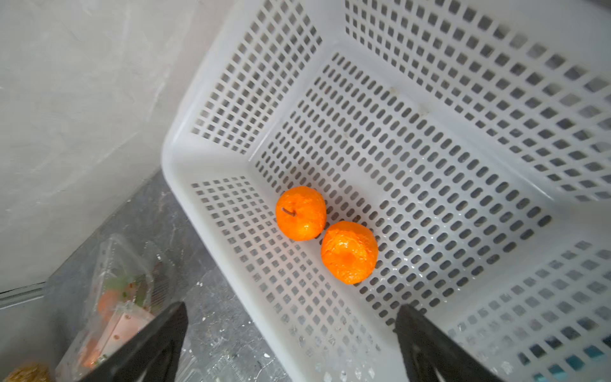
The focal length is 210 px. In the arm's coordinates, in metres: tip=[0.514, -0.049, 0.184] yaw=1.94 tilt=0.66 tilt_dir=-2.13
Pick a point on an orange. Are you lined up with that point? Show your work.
Orange: at (348, 251)
Where the gripper would land if lowered straight down: (349, 254)
Error right in the image ≈ -0.001 m
Error up in the image ≈ 0.004 m
Image right, in the arm's axes = (cos(yaw), sin(yaw)) = (cos(1.94), sin(1.94)) = (-0.361, 0.933)
Image up, in the arm's axes = (-sin(yaw), cos(yaw)) = (-0.933, -0.361)
Move = error right · image right + error up · image up = -0.001 · (-0.361, 0.933) + 0.004 · (-0.933, -0.361) = (-0.003, -0.002) m
New position = tip + move = (0.514, -0.049) + (-0.003, -0.002) = (0.511, -0.051) m
Distance to move = √((-0.003)² + (-0.002)²) = 0.004 m
Lined up (within 0.02 m)? 0.004 < 0.02, so yes
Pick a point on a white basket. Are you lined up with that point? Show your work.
White basket: at (433, 110)
Where the gripper would land if lowered straight down: (349, 254)
Error right in the image ≈ 0.077 m
Error up in the image ≈ 0.133 m
Image right, in the arm's axes = (cos(yaw), sin(yaw)) = (cos(1.94), sin(1.94)) = (-0.361, 0.933)
Image up, in the arm's axes = (-sin(yaw), cos(yaw)) = (-0.933, -0.361)
Move = error right · image right + error up · image up = 0.077 · (-0.361, 0.933) + 0.133 · (-0.933, -0.361) = (-0.152, 0.024) m
New position = tip + move = (0.514, -0.049) + (-0.152, 0.024) = (0.362, -0.025) m
Distance to move = √((-0.152)² + 0.024²) = 0.154 m
Lined up (within 0.02 m)? 0.154 ≥ 0.02, so no
